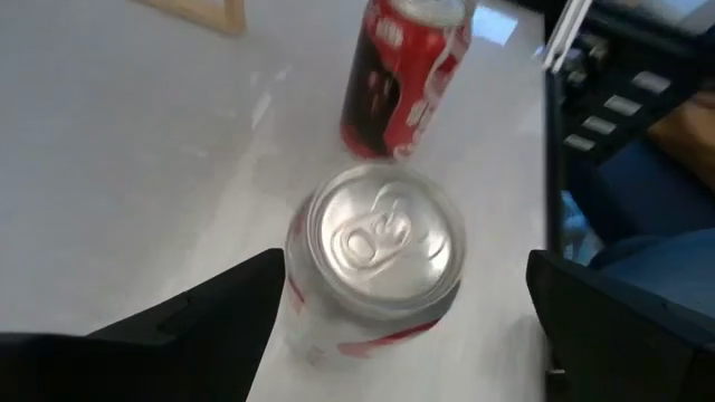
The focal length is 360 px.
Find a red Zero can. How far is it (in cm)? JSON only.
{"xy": [416, 32], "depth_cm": 18.8}
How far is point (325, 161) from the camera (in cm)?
27.8
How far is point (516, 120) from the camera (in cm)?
35.2
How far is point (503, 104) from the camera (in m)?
0.360
